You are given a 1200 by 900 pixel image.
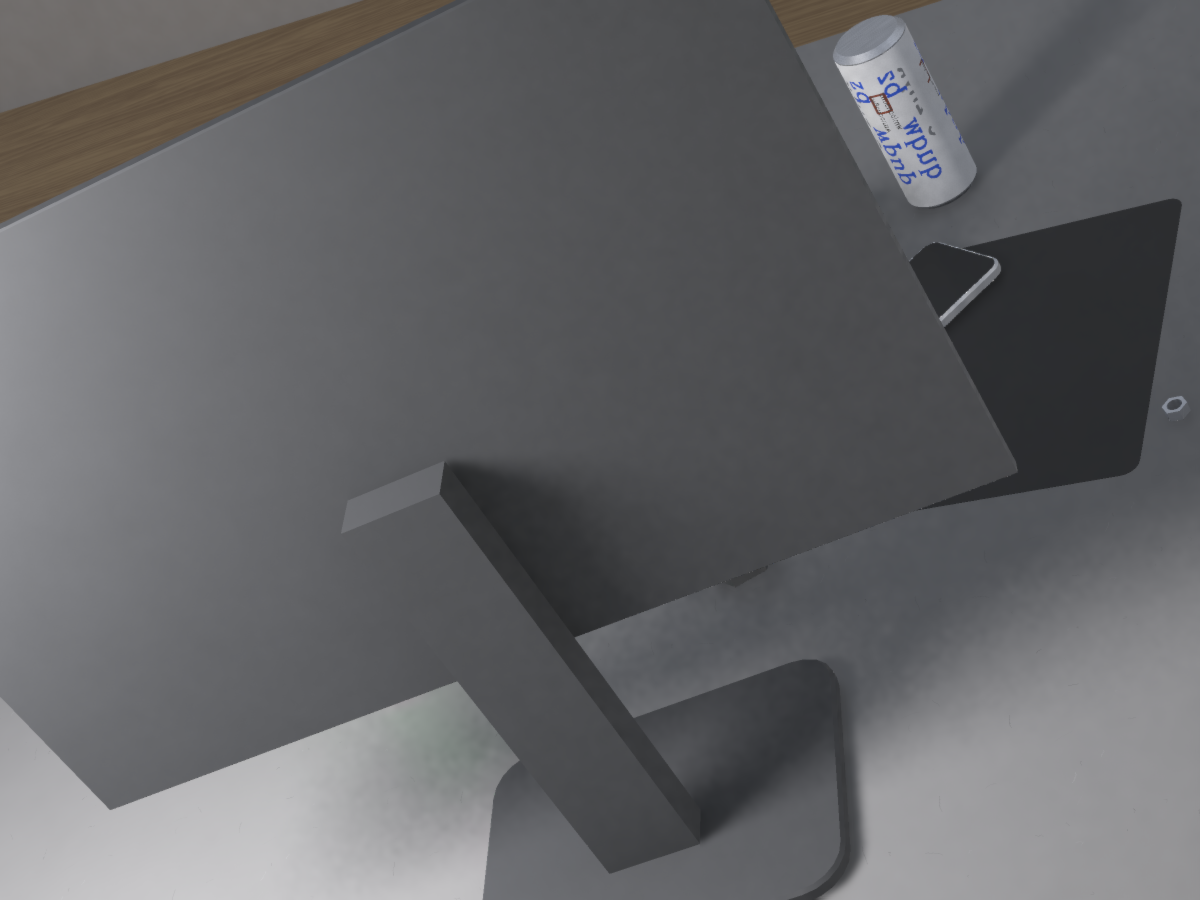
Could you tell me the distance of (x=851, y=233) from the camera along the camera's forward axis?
94.4 cm

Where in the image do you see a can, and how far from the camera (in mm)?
(905, 111), 1462 mm

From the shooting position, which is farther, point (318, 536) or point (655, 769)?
point (655, 769)

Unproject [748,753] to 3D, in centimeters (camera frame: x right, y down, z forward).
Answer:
(8.2, 16.7, 118.5)

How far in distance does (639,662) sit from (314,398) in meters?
0.368

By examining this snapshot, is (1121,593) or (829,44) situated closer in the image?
(1121,593)

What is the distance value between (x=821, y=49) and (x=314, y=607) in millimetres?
860

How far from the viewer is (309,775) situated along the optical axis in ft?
4.559

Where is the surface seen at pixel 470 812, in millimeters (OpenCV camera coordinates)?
(-77, 215, 1282)

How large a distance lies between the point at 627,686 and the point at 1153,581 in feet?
1.065

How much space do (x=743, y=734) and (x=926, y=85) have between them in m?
0.505

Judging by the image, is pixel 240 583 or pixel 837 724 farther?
pixel 837 724

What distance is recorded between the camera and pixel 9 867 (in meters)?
1.484

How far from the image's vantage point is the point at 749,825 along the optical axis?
1144 millimetres

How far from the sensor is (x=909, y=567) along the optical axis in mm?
1248

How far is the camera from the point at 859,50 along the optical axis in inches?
56.94

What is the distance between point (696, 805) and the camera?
1168 mm

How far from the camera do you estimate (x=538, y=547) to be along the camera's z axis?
1.063 meters
